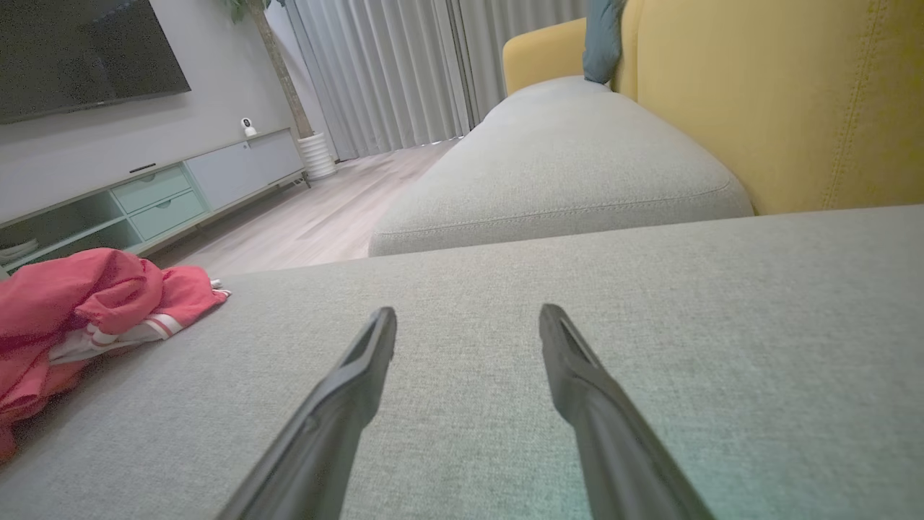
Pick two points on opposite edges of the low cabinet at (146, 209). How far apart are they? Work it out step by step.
True span: about 37.2 cm
Edges: (134, 176), (160, 246)
Span in pixels = sqrt((160 - 134)^2 + (246 - 176)^2) = 75 px
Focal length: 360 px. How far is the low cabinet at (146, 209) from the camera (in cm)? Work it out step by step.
Depth = focal length * true span / span in pixels = 360 * 37.2 / 75 = 178.6 cm
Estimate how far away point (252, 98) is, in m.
2.898
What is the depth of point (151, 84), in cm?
208.8
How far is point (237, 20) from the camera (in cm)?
277.7
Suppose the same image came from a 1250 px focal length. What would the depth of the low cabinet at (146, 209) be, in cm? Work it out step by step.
Depth = focal length * true span / span in pixels = 1250 * 37.2 / 75 = 620.0 cm
